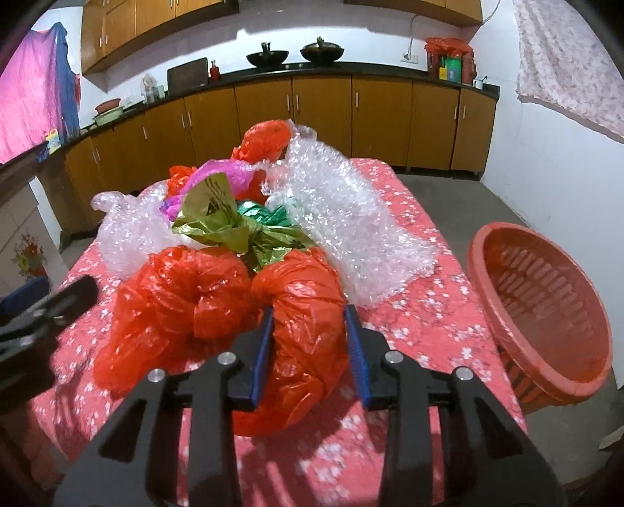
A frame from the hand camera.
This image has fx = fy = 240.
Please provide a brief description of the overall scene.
The photo shows a kitchen in which a pile of crumpled, colourful plastic bags rests on a surface covered with a red floral cloth. Brown wooden cabinets with a dark countertop run along the walls behind it, and a gripper extends into view from the foreground.
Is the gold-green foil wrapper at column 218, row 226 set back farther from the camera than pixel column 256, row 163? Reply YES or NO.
NO
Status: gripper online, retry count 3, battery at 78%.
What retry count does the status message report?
3 retries
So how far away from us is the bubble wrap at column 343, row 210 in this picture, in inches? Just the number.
7.9
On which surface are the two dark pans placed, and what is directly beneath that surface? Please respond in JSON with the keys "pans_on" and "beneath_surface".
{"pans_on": "dark countertop", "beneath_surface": "brown wooden cabinets"}
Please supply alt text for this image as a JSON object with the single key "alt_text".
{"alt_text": "A gripper in front of a heap of crumpled plastic bags on a floral-covered table in a kitchen"}
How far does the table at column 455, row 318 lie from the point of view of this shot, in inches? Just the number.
6.4
